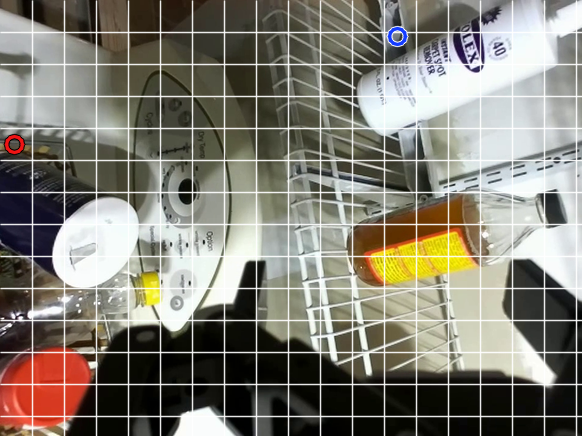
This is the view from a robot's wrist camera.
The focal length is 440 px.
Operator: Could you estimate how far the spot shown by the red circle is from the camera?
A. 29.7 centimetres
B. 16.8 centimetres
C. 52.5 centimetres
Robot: C
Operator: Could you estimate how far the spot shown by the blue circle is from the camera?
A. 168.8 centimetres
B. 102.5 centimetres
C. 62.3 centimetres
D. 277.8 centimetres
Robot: C
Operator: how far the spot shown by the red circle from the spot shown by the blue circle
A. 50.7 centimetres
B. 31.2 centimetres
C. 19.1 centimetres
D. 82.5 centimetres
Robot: A
